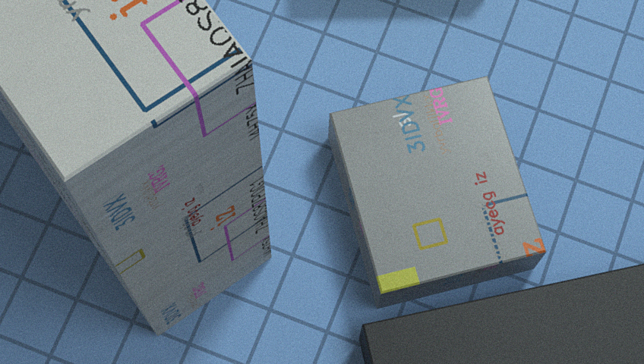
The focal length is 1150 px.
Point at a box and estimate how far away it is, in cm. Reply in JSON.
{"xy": [434, 192], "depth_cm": 49.5}
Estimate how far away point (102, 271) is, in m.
0.513
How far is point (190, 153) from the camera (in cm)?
34.7
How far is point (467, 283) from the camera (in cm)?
50.8
